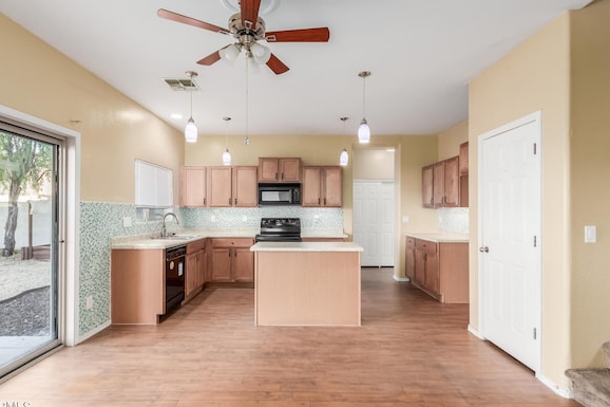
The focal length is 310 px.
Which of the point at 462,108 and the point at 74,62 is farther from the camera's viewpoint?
the point at 462,108

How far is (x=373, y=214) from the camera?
717 cm

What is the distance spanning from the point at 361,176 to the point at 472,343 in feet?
14.6

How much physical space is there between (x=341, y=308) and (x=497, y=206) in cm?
189

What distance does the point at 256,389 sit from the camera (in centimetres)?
228

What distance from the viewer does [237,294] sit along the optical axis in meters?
4.83

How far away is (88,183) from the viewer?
3.10m

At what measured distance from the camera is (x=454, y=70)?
3.10m

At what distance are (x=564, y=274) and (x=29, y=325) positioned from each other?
4310 mm

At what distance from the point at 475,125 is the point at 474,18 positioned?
131 centimetres

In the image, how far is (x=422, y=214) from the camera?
19.0 feet

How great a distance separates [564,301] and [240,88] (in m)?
3.50

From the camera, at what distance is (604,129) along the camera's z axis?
7.40 ft

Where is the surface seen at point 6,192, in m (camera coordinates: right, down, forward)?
(-2.39, -0.08, 2.41)

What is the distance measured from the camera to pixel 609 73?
2.26 meters

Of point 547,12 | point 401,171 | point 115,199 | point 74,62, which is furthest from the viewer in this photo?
point 401,171

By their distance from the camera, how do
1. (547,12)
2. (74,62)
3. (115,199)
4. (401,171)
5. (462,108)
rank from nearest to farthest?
(547,12) → (74,62) → (115,199) → (462,108) → (401,171)

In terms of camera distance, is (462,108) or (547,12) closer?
(547,12)

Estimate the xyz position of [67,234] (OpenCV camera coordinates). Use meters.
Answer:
(-2.30, 0.29, 2.92)

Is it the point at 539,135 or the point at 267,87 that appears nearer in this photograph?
the point at 539,135

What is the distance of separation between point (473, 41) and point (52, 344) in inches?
179

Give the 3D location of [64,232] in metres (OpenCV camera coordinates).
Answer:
(-2.31, 0.27, 2.92)

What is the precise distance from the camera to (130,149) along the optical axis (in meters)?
3.86
